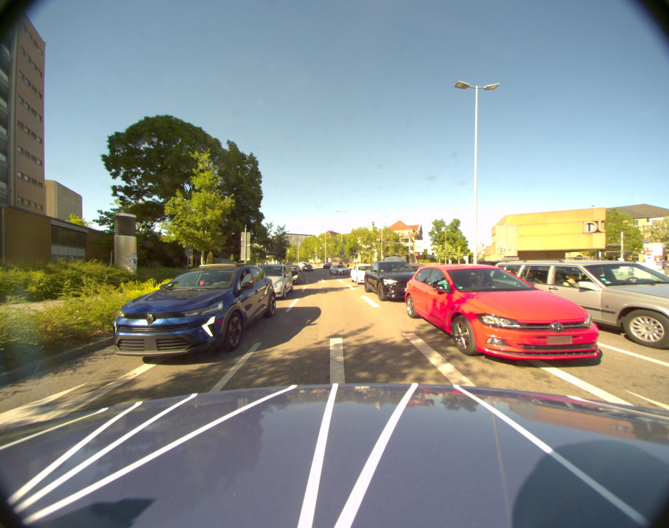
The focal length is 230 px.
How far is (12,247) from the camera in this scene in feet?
47.6

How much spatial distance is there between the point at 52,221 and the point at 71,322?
21786 millimetres

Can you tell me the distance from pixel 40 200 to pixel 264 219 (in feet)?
123

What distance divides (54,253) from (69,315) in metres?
21.3

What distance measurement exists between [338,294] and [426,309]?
7.78 meters

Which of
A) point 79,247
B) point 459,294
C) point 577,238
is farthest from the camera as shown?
point 577,238

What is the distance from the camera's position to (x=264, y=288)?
20.9ft

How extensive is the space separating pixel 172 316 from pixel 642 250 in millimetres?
31814

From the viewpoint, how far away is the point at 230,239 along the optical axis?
2864 cm

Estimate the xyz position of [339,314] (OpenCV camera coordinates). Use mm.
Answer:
(107, 1555, 7674)

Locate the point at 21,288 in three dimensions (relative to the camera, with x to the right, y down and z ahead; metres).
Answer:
(-11.94, 0.84, 8.93)

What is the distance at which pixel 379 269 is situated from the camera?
10444 millimetres

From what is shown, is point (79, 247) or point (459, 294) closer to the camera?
point (459, 294)

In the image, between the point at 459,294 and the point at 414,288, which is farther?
the point at 414,288

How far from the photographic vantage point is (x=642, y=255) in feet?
63.2

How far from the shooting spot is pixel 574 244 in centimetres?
2766

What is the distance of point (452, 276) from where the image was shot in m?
4.81

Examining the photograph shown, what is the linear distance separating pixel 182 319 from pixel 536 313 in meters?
5.19

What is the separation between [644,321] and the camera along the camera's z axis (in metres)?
3.87

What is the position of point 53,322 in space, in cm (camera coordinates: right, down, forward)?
(-596, 117, 495)

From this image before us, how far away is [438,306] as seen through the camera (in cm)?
449

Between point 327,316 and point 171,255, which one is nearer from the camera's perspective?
point 327,316

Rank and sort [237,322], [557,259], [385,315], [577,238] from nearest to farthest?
[237,322] → [385,315] → [577,238] → [557,259]
